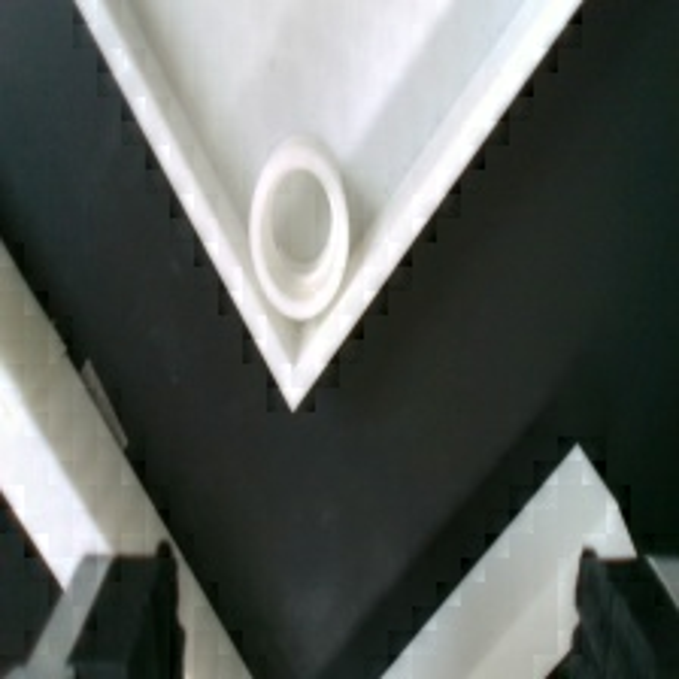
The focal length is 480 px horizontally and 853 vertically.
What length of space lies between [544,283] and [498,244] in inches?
0.84

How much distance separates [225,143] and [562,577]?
158 millimetres

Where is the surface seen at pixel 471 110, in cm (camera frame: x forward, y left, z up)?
(15.2, -4.0, 4.0)

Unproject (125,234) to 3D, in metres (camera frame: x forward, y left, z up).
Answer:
(0.182, 0.083, 0.021)

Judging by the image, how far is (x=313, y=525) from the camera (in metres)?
0.206

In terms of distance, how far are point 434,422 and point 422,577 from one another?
42 millimetres

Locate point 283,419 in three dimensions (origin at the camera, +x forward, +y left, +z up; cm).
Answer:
(19.7, 2.5, -2.0)

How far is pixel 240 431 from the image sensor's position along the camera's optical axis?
0.198m

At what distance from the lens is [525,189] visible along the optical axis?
0.185 m

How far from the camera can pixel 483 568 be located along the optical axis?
201 mm

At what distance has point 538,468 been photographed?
0.205 meters

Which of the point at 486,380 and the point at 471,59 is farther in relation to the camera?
the point at 486,380

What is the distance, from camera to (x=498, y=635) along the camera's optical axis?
7.42 inches

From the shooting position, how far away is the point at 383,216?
6.91 inches

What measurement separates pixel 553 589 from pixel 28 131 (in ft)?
0.719

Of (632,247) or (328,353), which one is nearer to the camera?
(328,353)

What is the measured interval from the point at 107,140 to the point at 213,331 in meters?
0.054

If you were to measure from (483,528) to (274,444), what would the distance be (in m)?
0.093

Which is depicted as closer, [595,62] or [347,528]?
[595,62]

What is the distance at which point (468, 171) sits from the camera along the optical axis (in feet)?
0.600

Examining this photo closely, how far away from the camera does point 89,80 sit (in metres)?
0.172
